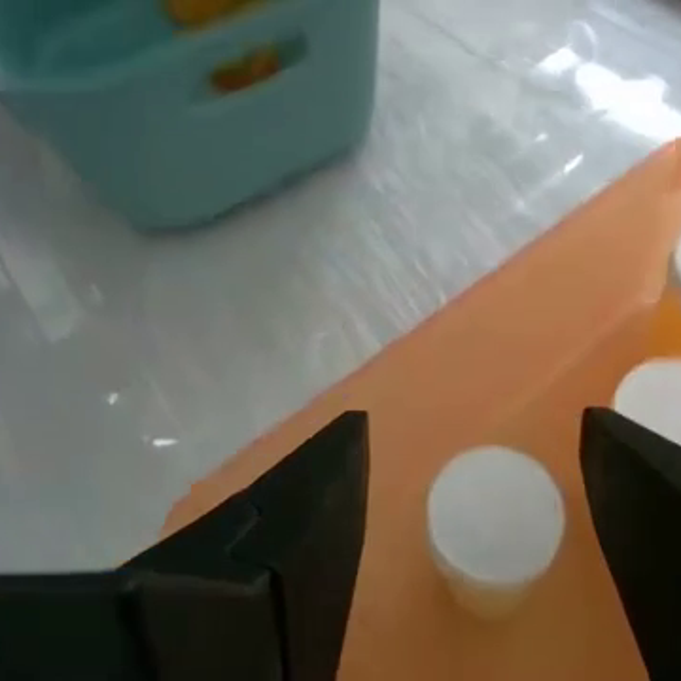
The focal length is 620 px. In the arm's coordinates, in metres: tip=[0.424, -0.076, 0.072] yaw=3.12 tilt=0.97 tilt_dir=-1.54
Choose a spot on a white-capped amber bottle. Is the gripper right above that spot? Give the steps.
White-capped amber bottle: pixel (492, 523)
Going straight down, the gripper lands at: (487, 471)
Gap right in the picture: about 0.001 m
Gap up in the picture: about -0.010 m
Picture right, in the arm's axes = (cos(yaw), sin(yaw)) = (cos(3.12), sin(3.12)) = (-1.000, 0.022)
Picture up, in the arm's axes = (-sin(yaw), cos(yaw)) = (-0.022, -1.000)
Move = gap right * picture right + gap up * picture up = 0.001 * (-1.000, 0.022) + (-0.010) * (-0.022, -1.000) = (-0.001, 0.010) m
New position = tip + move = (0.424, -0.076) + (-0.001, 0.010) = (0.423, -0.066) m
Length of the move = sqrt((-0.001)^2 + 0.010^2) = 0.010 m
Lined up (within 0.02 m)? 0.010 < 0.02, so yes
